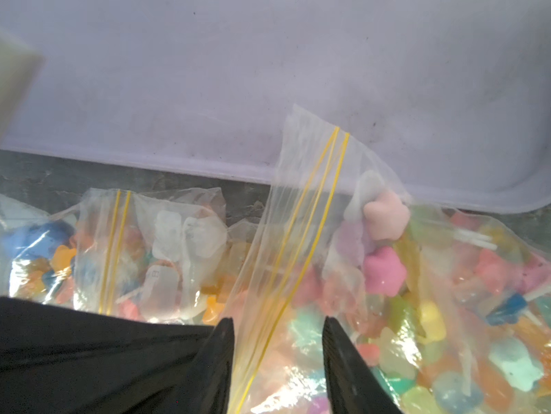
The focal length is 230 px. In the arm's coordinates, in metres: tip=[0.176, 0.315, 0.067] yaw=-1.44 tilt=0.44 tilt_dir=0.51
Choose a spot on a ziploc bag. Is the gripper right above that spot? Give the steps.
Ziploc bag: at (151, 245)
Spot straight below the gripper: (284, 305)
Offset right in the image ≈ -0.078 m
Offset up in the image ≈ 0.024 m
Image right, in the arm's axes = (cos(yaw), sin(yaw)) = (cos(-1.44), sin(-1.44)) = (0.130, -0.991)
Image up, in the arm's axes = (-sin(yaw), cos(yaw)) = (0.991, 0.130)
Move = offset right · image right + offset up · image up = -0.078 · (0.130, -0.991) + 0.024 · (0.991, 0.130) = (0.014, 0.080) m
Goal = tip + move = (0.176, 0.315) + (0.014, 0.080) = (0.190, 0.395) m
Length of the move = √(0.014² + 0.080²) = 0.081 m
Lined up (within 0.02 m)? 0.081 ≥ 0.02, so no
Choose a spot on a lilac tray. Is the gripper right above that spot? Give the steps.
Lilac tray: at (464, 85)
Spot straight below the gripper: (284, 305)
Offset right in the image ≈ 0.092 m
Offset up in the image ≈ 0.109 m
Image right, in the arm's axes = (cos(yaw), sin(yaw)) = (cos(-1.44), sin(-1.44)) = (0.130, -0.991)
Image up, in the arm's axes = (-sin(yaw), cos(yaw)) = (0.991, 0.130)
Move = offset right · image right + offset up · image up = 0.092 · (0.130, -0.991) + 0.109 · (0.991, 0.130) = (0.120, -0.077) m
Goal = tip + move = (0.176, 0.315) + (0.120, -0.077) = (0.296, 0.238) m
Length of the move = √(0.120² + (-0.077)²) = 0.143 m
Lined up (within 0.02 m)? 0.143 ≥ 0.02, so no
